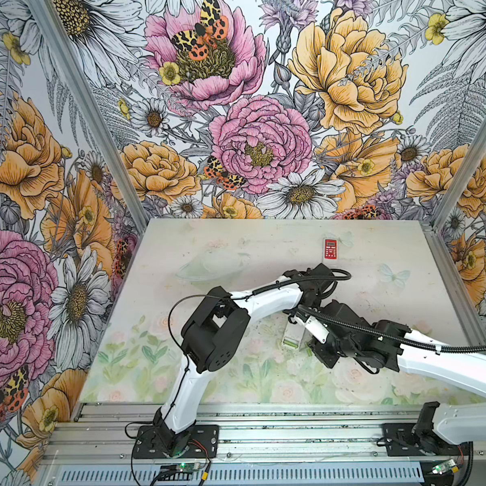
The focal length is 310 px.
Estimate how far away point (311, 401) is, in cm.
81.6
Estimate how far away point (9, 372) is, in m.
0.650
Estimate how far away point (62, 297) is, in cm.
80.7
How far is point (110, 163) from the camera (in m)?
1.017
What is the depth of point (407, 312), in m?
0.999
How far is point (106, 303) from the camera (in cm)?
102.0
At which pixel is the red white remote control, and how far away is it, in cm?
(330, 244), 115.3 cm
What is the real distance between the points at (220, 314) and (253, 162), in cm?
63.9
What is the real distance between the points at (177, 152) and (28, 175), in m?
0.438
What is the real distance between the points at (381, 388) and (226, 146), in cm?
87.1
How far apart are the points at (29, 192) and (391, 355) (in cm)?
84.1
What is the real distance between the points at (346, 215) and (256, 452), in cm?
87.9
